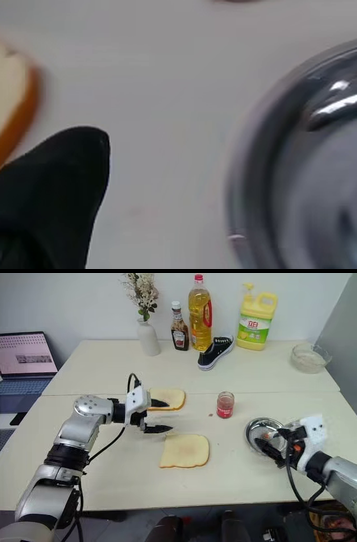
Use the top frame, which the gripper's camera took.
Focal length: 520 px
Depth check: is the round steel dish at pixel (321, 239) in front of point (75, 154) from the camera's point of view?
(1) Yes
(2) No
2
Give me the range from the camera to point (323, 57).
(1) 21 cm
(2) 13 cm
1
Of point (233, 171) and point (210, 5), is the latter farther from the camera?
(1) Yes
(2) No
1
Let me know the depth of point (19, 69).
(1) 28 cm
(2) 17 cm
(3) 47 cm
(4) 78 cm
1
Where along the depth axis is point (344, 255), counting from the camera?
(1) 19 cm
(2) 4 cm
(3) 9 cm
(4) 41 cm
1
